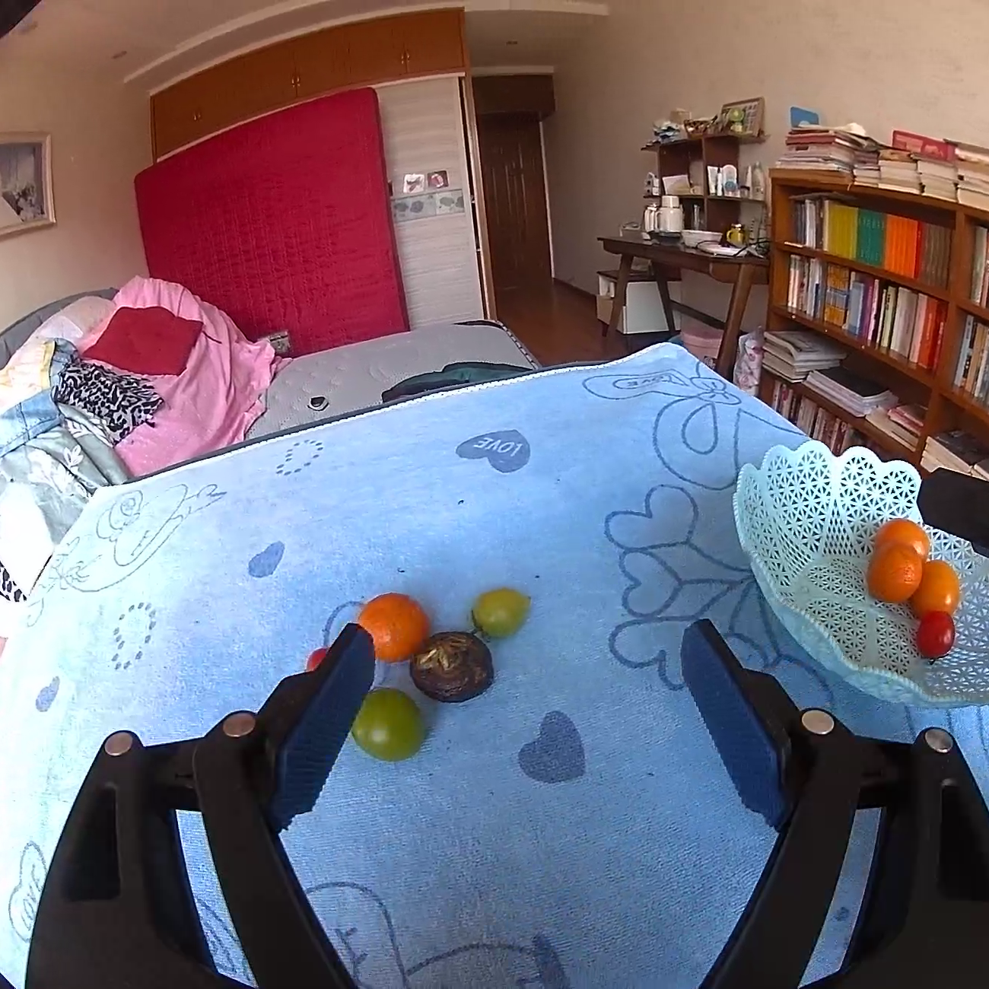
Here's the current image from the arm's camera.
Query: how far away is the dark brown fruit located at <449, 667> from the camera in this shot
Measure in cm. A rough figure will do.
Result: 21 centimetres
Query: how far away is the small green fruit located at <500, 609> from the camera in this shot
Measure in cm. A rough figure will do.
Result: 24 centimetres
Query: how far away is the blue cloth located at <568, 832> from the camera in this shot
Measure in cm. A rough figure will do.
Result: 16 centimetres
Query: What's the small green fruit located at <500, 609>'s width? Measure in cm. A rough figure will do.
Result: 3 centimetres
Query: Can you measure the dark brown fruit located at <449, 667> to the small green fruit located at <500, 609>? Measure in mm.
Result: 44 millimetres
